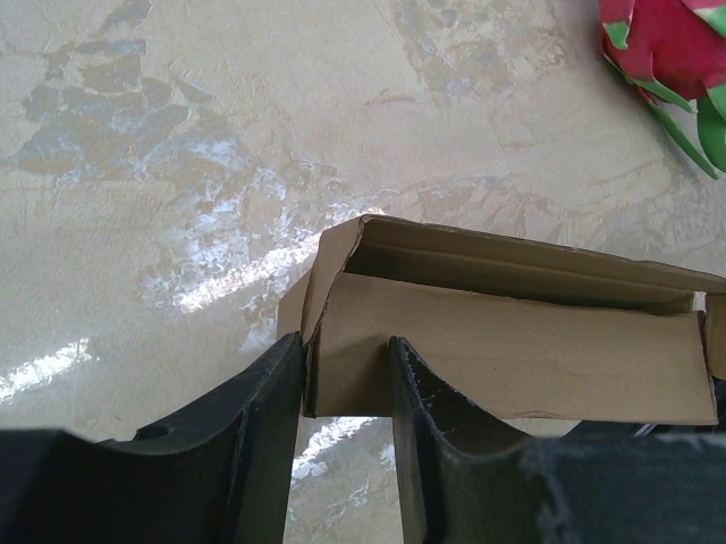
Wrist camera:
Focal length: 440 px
Q1. Work out how far left or right the box at pixel (540, 329) is from the claw. A rough figure will do.
A1. Something like 8 cm right.

Q2. Would moving the gripper 10 cm in its pointing direction leave it still before the dragon fruit at pixel (666, 44)? (yes/no)
A2. Yes.

Q3. How far in the gripper's pointing direction does the box at pixel (540, 329) lie beyond the fingertips? A rough figure will do.
A3. Roughly 2 cm ahead of the tips.

